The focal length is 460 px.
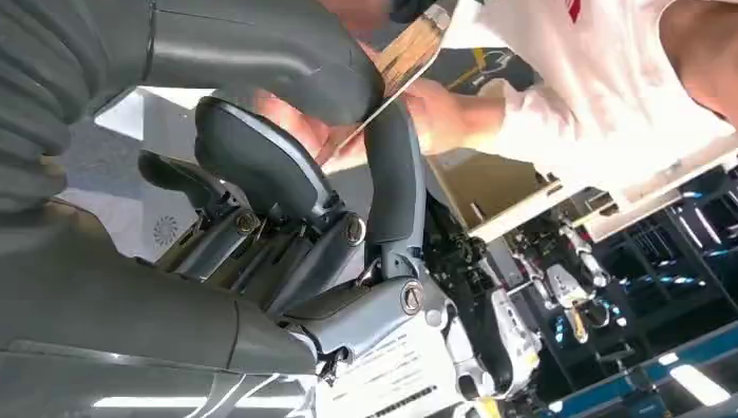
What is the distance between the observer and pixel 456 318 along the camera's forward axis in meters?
1.758

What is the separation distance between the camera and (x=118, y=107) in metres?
1.518

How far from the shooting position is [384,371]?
7405 millimetres

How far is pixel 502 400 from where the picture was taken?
1796mm

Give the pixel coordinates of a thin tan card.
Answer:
(414, 44)

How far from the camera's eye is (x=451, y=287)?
6.262 ft

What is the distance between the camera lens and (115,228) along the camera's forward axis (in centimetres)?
221.2

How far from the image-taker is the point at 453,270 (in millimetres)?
1935
